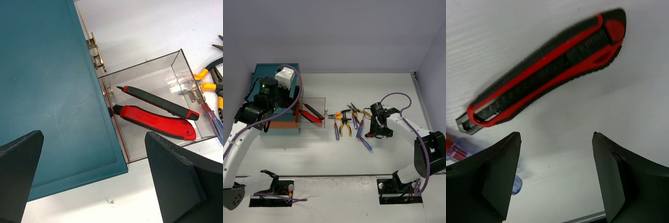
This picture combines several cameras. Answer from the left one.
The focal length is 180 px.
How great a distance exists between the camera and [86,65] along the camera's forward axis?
0.24 metres

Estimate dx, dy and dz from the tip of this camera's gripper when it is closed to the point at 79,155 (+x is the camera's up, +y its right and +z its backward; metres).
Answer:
(-0.034, -0.025, -0.072)

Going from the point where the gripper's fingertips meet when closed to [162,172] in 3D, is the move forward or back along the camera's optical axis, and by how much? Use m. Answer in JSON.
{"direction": "back", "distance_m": 0.037}

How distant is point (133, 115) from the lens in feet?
1.14

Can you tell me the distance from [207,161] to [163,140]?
0.04 m

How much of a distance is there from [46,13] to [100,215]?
42.4cm

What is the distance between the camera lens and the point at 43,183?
21.9 centimetres

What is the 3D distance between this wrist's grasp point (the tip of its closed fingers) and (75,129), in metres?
0.08

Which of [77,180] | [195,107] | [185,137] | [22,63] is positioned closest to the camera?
[77,180]

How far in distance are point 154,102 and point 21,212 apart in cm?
27.4

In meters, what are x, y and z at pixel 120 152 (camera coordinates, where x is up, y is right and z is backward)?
(-0.048, 0.010, -0.213)

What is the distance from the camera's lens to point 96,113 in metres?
0.23

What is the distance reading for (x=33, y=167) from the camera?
0.414 ft

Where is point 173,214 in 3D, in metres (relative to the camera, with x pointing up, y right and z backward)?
(-0.054, 0.033, -0.096)

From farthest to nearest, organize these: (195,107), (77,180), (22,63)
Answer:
(195,107)
(22,63)
(77,180)

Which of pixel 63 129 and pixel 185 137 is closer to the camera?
pixel 63 129

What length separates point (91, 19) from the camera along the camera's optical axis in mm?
517

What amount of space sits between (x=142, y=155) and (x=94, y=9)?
1.392ft

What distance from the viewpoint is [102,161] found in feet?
0.70

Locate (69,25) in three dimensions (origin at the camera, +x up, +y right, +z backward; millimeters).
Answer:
(124, -60, -258)

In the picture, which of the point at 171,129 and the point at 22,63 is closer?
the point at 22,63

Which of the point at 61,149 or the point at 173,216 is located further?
the point at 61,149

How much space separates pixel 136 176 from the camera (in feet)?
1.39

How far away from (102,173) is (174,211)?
125 mm

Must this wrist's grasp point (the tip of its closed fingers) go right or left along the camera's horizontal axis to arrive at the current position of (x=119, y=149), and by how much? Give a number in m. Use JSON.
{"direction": "right", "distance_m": 0.024}

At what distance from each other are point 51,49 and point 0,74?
0.08 metres

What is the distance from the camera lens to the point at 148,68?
378 millimetres
